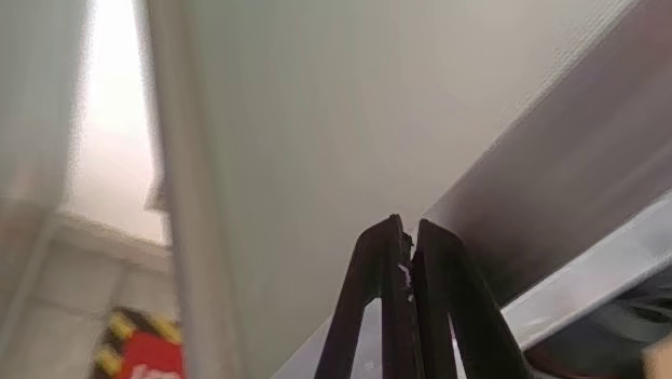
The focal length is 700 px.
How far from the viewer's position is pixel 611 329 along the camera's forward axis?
44.2 cm

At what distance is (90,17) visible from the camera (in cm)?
95.8

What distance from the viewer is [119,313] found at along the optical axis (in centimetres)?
156.7

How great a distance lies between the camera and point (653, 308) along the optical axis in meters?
0.413

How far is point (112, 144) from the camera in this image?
124.7 centimetres

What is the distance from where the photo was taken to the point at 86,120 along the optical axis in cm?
118.1

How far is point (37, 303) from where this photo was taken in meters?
1.496
